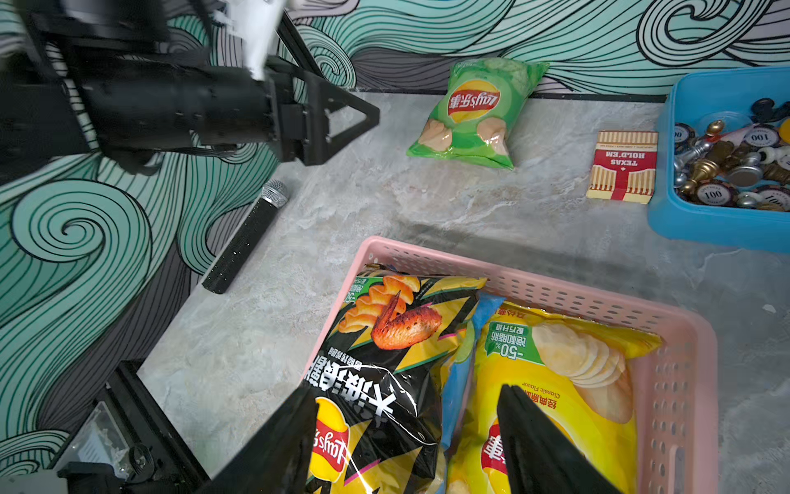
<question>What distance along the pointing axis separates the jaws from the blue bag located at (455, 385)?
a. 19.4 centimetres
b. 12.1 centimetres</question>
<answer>b. 12.1 centimetres</answer>
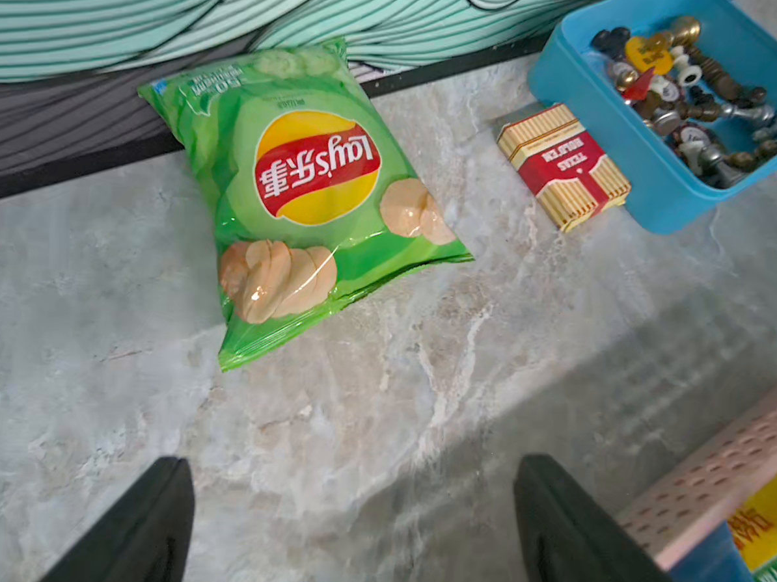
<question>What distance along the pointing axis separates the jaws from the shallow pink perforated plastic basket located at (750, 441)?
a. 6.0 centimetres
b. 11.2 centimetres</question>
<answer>b. 11.2 centimetres</answer>
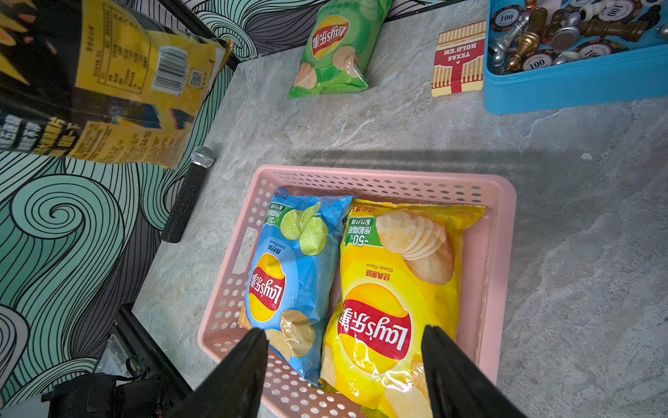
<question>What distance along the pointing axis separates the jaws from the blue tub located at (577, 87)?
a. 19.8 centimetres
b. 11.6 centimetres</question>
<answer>a. 19.8 centimetres</answer>
